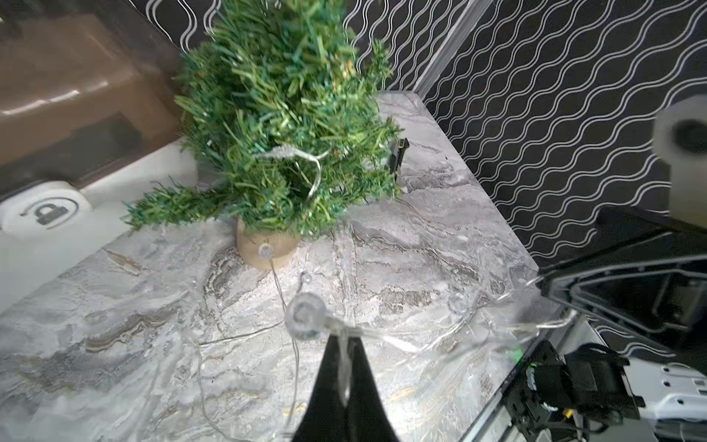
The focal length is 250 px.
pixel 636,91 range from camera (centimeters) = 50
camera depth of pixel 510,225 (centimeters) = 76
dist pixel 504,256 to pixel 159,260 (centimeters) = 72
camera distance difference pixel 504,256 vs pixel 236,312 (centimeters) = 28
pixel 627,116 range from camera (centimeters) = 51
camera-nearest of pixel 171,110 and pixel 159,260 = pixel 171,110
